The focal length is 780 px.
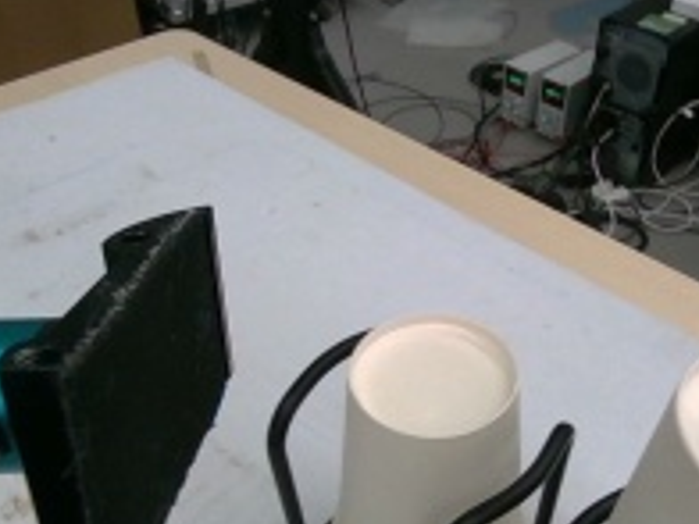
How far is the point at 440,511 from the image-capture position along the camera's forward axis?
235 mm

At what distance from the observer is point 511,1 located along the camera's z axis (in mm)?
2589

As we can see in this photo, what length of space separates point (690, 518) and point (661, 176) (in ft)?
5.871

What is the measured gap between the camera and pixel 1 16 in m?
1.905

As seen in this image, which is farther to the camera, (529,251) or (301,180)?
(301,180)

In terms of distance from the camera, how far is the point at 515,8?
2553 millimetres

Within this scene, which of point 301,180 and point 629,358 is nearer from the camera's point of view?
point 629,358

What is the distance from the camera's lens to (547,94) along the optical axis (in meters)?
1.863

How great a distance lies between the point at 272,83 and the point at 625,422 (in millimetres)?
500

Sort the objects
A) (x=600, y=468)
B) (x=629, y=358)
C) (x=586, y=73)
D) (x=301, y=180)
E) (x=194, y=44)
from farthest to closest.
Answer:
(x=586, y=73) > (x=194, y=44) > (x=301, y=180) > (x=629, y=358) > (x=600, y=468)

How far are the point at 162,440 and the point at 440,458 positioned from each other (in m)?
0.144

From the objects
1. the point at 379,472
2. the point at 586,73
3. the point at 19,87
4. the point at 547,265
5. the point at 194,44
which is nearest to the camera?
the point at 379,472

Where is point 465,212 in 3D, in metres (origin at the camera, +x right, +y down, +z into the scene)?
(0.088, -0.037, 0.579)

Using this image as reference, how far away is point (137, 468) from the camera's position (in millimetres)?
87

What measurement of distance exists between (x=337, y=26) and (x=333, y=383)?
7.260 ft

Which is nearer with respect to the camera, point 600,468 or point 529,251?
point 600,468

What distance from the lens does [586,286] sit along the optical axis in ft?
1.552

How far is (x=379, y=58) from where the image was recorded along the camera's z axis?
90.20 inches

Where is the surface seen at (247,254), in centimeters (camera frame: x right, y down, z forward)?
(-6.5, -0.4, 52.5)

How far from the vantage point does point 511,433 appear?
0.776 ft

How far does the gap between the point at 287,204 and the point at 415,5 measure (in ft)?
7.199

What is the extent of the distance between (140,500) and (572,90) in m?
1.858

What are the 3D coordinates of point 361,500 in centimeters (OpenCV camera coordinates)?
(0.4, 7.7, 24.8)
